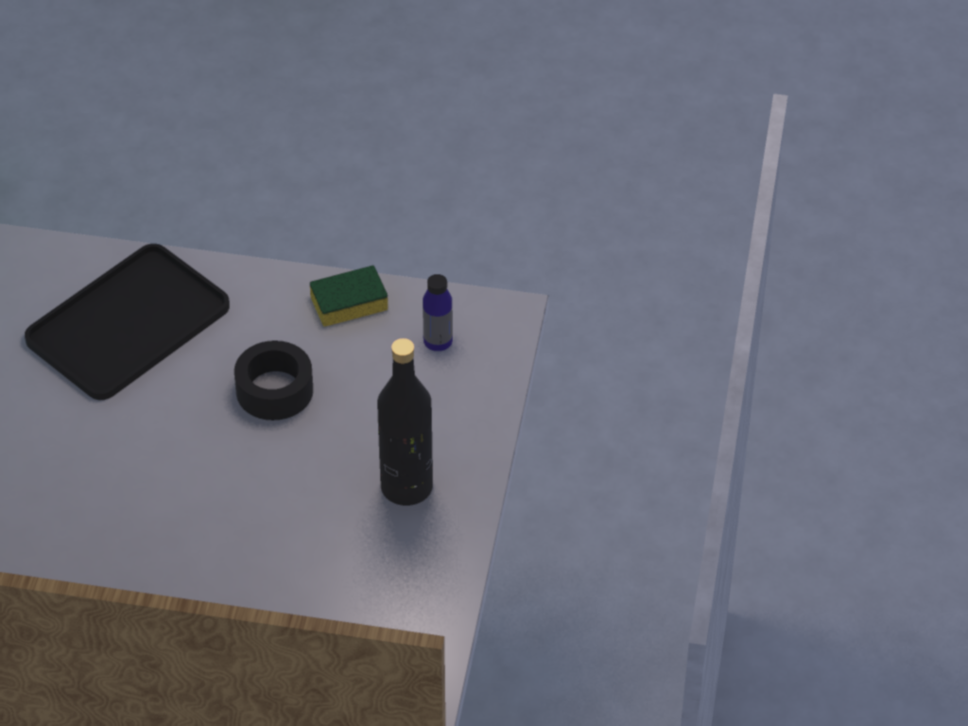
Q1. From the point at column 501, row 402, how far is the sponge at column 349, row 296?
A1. Around 1.0 ft.

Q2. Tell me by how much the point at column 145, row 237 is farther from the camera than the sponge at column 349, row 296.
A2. Roughly 3.9 ft.

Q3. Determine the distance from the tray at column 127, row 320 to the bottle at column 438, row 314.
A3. I get 1.6 ft.

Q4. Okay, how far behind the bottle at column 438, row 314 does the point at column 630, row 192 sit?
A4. 4.4 ft, approximately.

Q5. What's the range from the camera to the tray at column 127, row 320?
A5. 13.9 ft, roughly.

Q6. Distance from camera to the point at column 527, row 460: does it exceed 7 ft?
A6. yes

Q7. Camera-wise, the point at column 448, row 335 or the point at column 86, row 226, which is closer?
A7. The point at column 448, row 335 is closest.

